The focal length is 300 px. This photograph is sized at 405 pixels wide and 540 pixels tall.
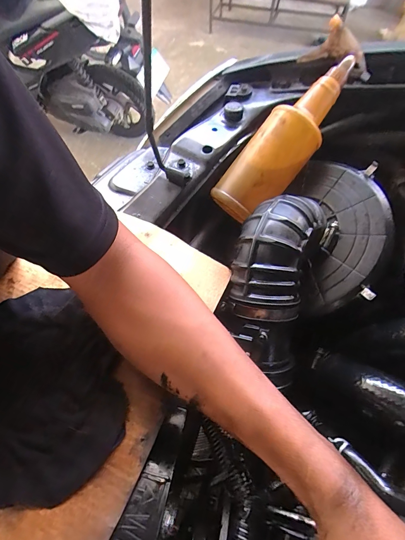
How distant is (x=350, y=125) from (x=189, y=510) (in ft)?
1.88

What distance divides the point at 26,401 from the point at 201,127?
433 millimetres

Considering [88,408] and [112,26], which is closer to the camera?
[88,408]

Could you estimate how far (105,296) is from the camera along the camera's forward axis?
0.28 meters

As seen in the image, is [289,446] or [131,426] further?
[131,426]

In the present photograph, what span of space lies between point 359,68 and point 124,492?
2.003 feet

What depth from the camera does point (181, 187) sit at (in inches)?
16.89

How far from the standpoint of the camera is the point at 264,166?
1.393 ft

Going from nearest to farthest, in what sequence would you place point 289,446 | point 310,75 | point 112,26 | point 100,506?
1. point 289,446
2. point 100,506
3. point 310,75
4. point 112,26

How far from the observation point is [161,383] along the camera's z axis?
267mm

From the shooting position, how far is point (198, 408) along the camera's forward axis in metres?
0.26

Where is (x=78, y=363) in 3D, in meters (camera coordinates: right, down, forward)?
(-0.121, 0.092, 0.297)

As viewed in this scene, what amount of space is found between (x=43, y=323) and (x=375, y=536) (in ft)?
1.08

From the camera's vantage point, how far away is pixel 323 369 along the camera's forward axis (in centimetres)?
40.3

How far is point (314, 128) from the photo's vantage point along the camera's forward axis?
42.7cm

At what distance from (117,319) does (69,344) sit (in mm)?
77

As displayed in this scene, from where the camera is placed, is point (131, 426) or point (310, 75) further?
point (310, 75)

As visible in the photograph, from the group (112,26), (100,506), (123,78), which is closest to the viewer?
(100,506)

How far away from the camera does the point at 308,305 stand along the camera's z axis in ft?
1.42

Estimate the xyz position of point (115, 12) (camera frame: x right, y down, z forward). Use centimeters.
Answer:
(-35.7, -106.3, 125.8)

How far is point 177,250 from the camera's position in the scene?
390 mm

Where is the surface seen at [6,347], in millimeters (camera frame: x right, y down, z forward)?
(-207, 81, 321)

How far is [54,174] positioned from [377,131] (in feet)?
1.71
